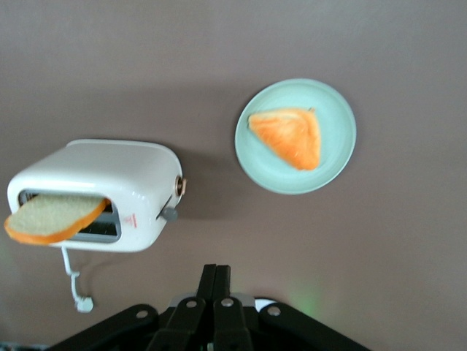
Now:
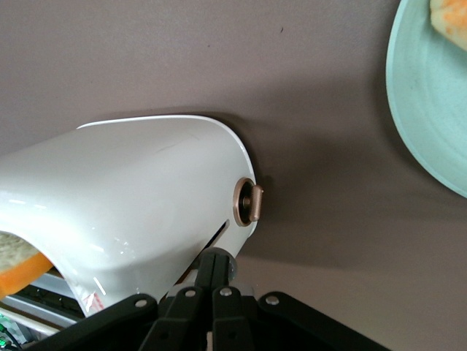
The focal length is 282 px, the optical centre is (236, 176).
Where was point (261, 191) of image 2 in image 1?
[186, 181]
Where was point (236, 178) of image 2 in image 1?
[176, 175]
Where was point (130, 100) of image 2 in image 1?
[113, 130]
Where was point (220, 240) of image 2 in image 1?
[169, 202]
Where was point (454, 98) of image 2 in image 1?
[257, 150]
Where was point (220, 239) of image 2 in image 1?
[169, 202]
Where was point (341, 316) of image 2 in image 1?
[218, 243]
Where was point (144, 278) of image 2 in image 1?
[152, 208]
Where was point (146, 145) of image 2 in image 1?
[143, 160]
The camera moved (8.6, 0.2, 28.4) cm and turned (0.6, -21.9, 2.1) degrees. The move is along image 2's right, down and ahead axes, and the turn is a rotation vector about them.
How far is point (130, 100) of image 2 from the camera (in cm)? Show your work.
Match in image 1: (113, 130)
Lens distortion: small
Corrected for the turn = (113, 130) rotated by (-0.6, 21.9, -2.1) degrees = (226, 139)
Parallax in x = 226 - 130 = 96 px
Pixels from centre = 226 - 236 = -10 px
Depth = (focal length × move right - pixels from centre × move ahead) / parallax = (282 × 8.6 - (-10) × 28.4) / 96 = (2425.2 - (-284)) / 96 = 2709.2 / 96 = 28.2 cm
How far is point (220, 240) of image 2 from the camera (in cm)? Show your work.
Match in image 1: (169, 202)
Lens distortion: small
Corrected for the turn = (169, 202) rotated by (-0.6, 21.9, -2.1) degrees = (279, 205)
Parallax in x = 279 - 220 = 59 px
Pixels from centre = 279 - 236 = 43 px
Depth = (focal length × move right - pixels from centre × move ahead) / parallax = (282 × 8.6 - 43 × 28.4) / 59 = (2425.2 - 1221.2) / 59 = 1204 / 59 = 20.4 cm
